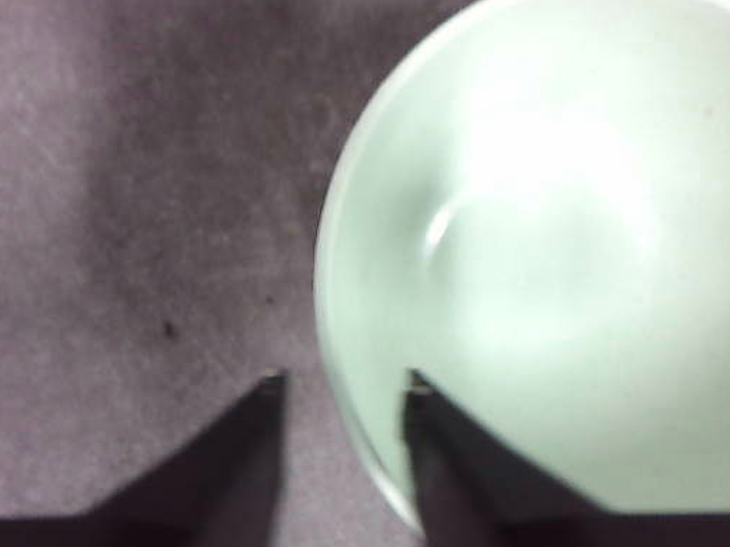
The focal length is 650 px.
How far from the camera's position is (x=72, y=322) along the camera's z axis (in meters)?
0.180

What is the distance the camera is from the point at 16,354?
17.8 cm

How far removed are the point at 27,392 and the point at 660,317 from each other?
0.184m

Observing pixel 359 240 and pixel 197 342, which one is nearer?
pixel 359 240

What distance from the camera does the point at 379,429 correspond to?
14.1 centimetres

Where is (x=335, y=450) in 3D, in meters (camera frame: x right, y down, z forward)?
(-0.009, 0.053, 0.194)

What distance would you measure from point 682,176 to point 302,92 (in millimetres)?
114

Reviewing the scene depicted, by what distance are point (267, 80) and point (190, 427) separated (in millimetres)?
104

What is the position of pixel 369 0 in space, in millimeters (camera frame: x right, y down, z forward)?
(1, -84, 199)

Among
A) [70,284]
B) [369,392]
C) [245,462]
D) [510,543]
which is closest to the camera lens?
[510,543]

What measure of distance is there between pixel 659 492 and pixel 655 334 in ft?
0.163

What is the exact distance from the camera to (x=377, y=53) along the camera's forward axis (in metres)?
0.199

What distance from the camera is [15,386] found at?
177mm

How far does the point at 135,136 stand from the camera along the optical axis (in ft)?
0.605

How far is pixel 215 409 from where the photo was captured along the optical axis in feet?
0.615

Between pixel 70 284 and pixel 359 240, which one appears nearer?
pixel 359 240

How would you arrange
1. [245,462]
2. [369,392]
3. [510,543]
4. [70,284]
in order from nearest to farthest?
[510,543], [245,462], [369,392], [70,284]

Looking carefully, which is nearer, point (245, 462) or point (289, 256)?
point (245, 462)

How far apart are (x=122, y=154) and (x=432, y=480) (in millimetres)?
131

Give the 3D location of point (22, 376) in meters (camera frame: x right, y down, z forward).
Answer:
(-0.095, 0.028, 0.178)

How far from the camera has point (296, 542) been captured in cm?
19.1

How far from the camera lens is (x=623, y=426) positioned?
18.6 cm

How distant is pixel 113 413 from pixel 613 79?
0.167 metres
